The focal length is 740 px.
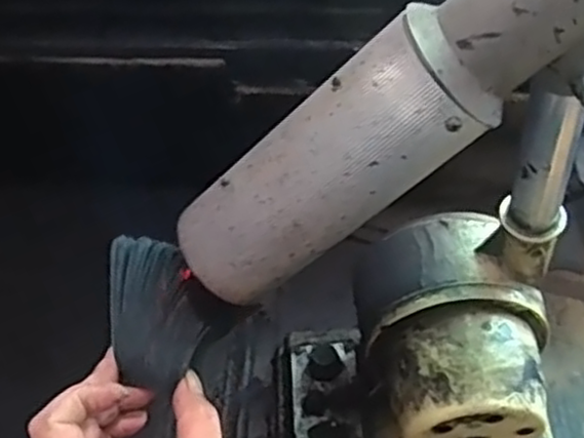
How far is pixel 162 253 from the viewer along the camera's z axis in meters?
0.412

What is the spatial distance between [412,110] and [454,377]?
7.78 inches

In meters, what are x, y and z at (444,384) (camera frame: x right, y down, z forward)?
(0.092, 0.099, 0.440)

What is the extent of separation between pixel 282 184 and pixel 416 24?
0.095 metres

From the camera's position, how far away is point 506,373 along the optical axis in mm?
439

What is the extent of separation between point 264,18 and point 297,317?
0.887 ft

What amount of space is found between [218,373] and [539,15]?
1.515ft

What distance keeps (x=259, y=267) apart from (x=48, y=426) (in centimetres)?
11.9

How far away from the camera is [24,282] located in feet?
2.308

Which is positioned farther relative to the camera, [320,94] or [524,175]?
[524,175]

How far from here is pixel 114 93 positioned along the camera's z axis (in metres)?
0.674

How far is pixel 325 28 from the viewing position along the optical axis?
65.0 cm

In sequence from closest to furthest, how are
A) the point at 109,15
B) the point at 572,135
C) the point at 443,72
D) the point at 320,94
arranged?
the point at 443,72
the point at 320,94
the point at 572,135
the point at 109,15

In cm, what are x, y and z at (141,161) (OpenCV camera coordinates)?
(-13.7, -5.3, 69.3)

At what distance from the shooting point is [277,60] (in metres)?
0.672

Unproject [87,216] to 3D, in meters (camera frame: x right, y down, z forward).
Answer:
(-0.189, -0.002, 0.709)

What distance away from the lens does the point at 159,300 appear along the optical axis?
1.311 ft

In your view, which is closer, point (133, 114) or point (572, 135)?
point (572, 135)

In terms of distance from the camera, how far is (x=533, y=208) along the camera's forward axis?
43.0 centimetres

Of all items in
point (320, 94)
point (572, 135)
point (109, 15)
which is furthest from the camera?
point (109, 15)

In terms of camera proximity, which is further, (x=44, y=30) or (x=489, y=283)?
(x=44, y=30)

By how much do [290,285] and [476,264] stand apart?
0.263 meters

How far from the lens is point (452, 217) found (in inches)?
19.44
